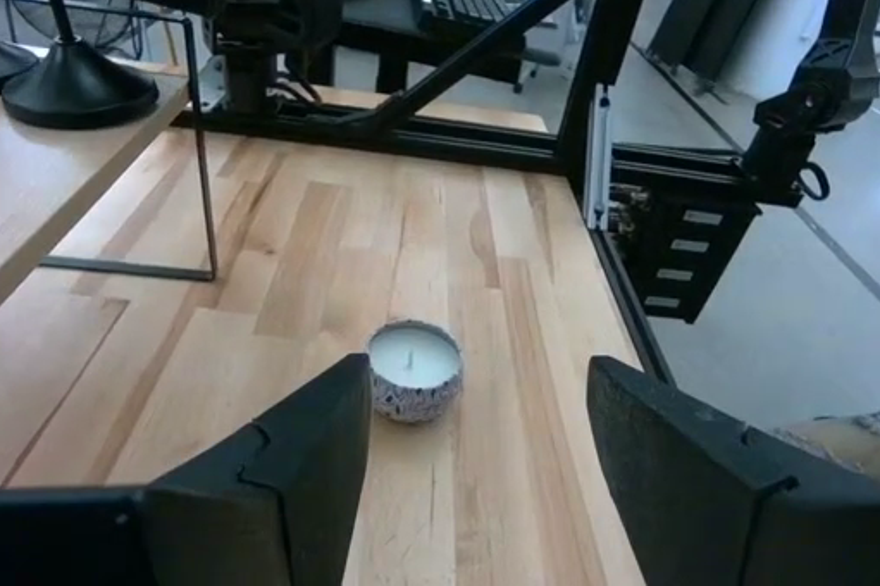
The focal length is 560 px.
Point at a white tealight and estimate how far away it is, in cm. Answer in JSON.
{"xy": [415, 371], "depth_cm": 32.4}
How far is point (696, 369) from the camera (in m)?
1.55
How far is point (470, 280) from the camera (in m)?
0.46
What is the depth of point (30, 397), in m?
0.31
